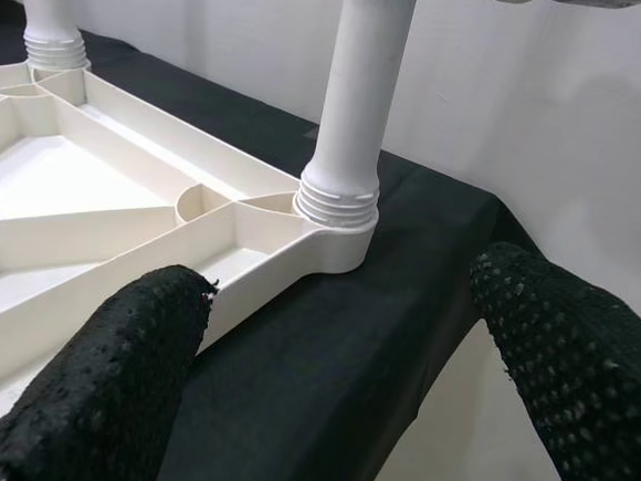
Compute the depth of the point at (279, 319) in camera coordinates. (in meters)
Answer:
~0.295 meters
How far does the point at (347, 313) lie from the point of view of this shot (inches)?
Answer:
~12.1 inches
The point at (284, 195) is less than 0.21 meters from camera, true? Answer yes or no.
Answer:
no
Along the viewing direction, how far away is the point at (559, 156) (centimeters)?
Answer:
~44.3 centimeters
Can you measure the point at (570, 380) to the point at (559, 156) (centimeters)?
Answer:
~43.6 centimeters
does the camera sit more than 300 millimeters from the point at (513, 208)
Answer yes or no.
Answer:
yes
